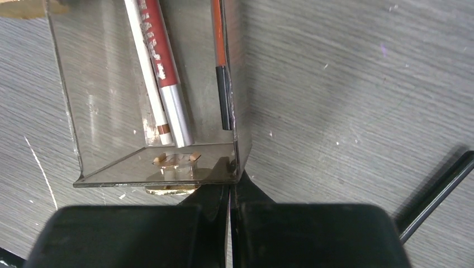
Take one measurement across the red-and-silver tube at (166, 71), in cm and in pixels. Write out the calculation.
Actual span ≈ 1.3 cm
Edge pixels: (156, 74), (176, 69)
Span in pixels = √((176 − 156)² + (74 − 69)²) = 21 px
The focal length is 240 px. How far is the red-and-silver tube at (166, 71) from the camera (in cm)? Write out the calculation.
Depth = focal length × actual span ÷ span in pixels = 240 × 1.3 ÷ 21 = 14.9 cm
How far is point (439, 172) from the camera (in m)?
0.155
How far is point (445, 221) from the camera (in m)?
0.161
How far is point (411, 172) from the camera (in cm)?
15.8
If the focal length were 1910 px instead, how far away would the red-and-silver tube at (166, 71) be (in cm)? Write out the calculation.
Depth = focal length × actual span ÷ span in pixels = 1910 × 1.3 ÷ 21 = 118.2 cm
